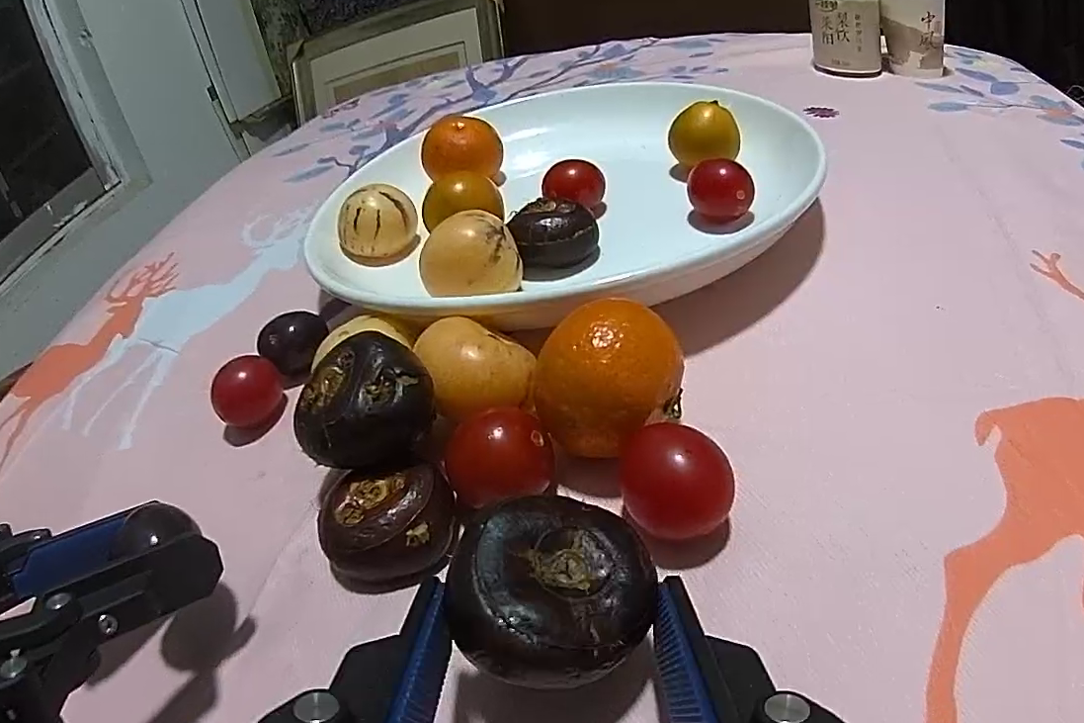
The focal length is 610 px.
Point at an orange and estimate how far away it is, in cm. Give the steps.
Location: (608, 375)
Edges: (545, 425), (664, 323)
Size in pixels = √((664 − 545)² + (425 − 323)²) = 157 px
Actual size ≈ 4.3 cm
Distance from the camera = focal length × actual size ÷ size in pixels = 610 × 4.3 ÷ 157 = 16.7 cm
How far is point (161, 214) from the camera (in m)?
1.210
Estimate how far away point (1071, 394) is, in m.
0.155
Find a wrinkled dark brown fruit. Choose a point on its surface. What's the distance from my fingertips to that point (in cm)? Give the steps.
Where the fingertips would meet: pixel (560, 608), depth ≈ 12.9 cm
Wrinkled dark brown fruit: pixel (552, 580), depth ≈ 11.4 cm
Forward = object depth − fingertip depth = 11.4 − 12.9 = -1.5 cm
Right of the fingertips ≈ -0.2 cm
Down from the fingertips ≈ -1.0 cm
Distance = √(forward² + right² + down²) = √((-1.5)² + (-0.2)² + (-1.0)²) = 1.8 cm
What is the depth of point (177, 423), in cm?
25.2
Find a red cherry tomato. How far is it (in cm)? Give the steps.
Location: (679, 486)
Edges: (676, 423), (676, 539)
Size in pixels = 539 − 423 = 116 px
Actual size ≈ 2.9 cm
Distance from the camera = focal length × actual size ÷ size in pixels = 610 × 2.9 ÷ 116 = 15.2 cm
